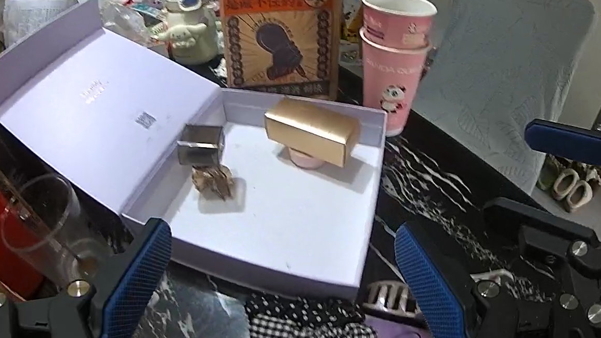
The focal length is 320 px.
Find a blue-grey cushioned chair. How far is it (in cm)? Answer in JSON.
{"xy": [505, 74], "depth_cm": 69.4}
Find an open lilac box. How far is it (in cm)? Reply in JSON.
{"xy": [349, 199], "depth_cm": 34.1}
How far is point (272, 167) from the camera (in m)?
0.385
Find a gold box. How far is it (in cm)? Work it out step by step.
Position in the image: (312, 133)
Edges: (264, 114), (353, 147)
Size in the image = √((353 − 264)² + (147 − 114)²) = 95 px
Real size ≈ 10.7 cm
Distance from the camera = focal length × real size ÷ size in the image = 320 × 10.7 ÷ 95 = 36.0 cm
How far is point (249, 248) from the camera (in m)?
0.302
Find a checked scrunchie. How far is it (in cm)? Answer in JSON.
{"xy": [312, 328], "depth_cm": 20.6}
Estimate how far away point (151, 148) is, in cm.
32.7
